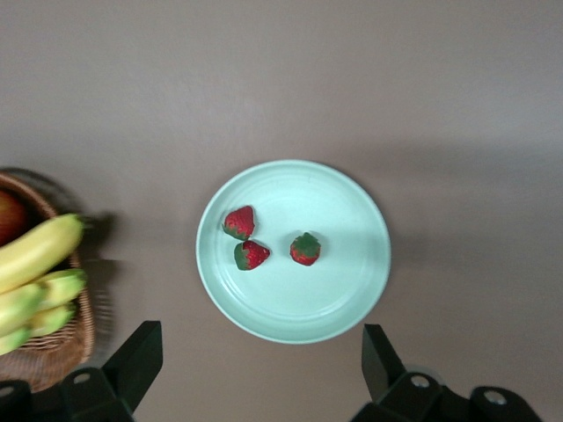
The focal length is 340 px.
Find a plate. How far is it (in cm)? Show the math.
Position in the image: (352, 299)
Edges: (195, 252), (391, 252)
Size in the image = 391 − 195 = 196 px
Physical size ≈ 20.1 cm
Distance from the camera = focal length × physical size ÷ size in the image = 340 × 20.1 ÷ 196 = 34.9 cm
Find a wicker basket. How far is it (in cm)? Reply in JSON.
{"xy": [62, 352], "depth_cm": 42.6}
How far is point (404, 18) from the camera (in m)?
0.310
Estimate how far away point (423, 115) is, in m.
0.328
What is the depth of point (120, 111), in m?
0.358
